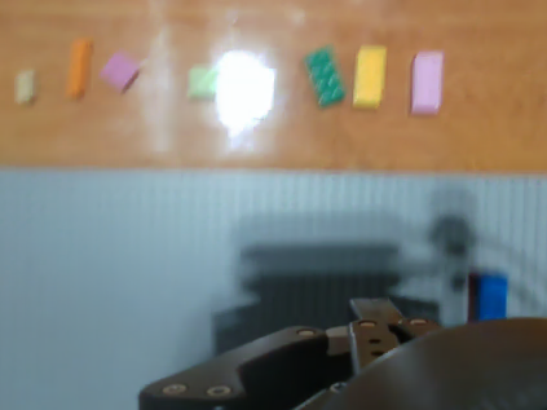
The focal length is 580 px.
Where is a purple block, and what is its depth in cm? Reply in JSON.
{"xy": [118, 73], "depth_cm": 34.4}
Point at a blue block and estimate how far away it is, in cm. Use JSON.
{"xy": [492, 299], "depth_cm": 34.7}
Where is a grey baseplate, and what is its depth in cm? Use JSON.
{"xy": [110, 272], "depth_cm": 35.3}
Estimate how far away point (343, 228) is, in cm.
36.0
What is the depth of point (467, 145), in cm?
36.5
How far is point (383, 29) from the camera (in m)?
0.362
